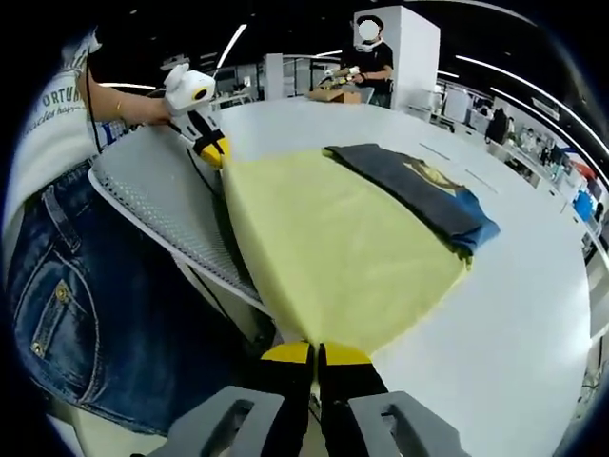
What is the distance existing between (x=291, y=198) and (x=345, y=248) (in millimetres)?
104

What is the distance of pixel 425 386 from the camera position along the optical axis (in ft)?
0.358

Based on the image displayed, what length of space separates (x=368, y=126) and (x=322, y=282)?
0.669m

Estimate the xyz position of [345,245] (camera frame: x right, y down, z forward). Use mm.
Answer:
(32, -2, 195)

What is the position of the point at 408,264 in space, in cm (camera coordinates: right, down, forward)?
(9.2, 1.6, 18.0)

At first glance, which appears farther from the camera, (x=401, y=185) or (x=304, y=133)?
(x=304, y=133)

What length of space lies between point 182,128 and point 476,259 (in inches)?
17.84

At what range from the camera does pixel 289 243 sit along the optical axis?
192 millimetres

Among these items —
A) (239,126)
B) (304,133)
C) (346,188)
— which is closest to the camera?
(346,188)

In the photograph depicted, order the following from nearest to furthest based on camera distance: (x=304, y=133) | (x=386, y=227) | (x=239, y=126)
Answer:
(x=386, y=227) < (x=304, y=133) < (x=239, y=126)

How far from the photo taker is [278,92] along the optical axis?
4187 mm

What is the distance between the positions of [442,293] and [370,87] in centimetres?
175.0

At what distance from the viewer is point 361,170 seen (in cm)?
31.2

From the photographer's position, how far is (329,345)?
99 mm

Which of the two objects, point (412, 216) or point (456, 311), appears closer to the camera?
point (456, 311)

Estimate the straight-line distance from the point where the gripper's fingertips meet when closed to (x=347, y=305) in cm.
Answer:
2.9

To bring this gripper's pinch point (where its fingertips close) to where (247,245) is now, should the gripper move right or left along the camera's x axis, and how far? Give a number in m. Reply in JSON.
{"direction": "left", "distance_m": 0.072}

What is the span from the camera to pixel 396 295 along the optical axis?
0.157 m

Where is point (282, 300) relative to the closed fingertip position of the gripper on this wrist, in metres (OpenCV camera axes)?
(-0.034, -0.017, 0.013)

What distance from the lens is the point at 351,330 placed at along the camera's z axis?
5.33 inches

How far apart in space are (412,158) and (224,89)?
6.138 m

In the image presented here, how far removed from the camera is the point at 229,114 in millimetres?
927

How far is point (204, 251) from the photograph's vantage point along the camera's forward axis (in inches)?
6.64

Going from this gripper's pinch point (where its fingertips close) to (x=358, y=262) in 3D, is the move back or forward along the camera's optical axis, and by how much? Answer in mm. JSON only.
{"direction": "forward", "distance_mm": 53}

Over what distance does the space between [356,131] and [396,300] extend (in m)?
0.553

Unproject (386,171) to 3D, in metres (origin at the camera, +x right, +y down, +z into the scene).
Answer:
(0.126, -0.130, 0.314)

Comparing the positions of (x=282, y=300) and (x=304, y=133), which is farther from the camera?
(x=304, y=133)
